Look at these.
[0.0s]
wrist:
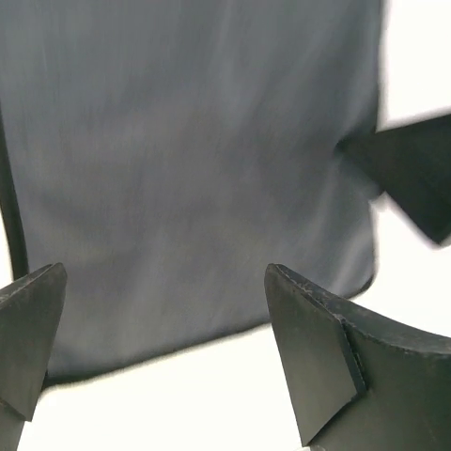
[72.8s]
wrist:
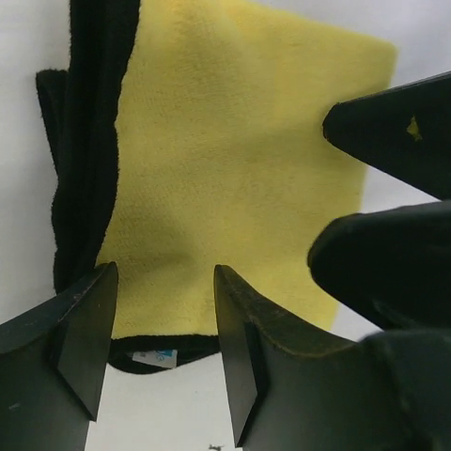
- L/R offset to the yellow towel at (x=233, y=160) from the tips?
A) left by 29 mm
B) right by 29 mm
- B
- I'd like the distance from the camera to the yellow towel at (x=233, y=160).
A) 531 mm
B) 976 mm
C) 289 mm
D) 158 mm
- D
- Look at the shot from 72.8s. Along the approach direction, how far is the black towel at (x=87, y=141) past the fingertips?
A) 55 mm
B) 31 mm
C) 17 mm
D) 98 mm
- C
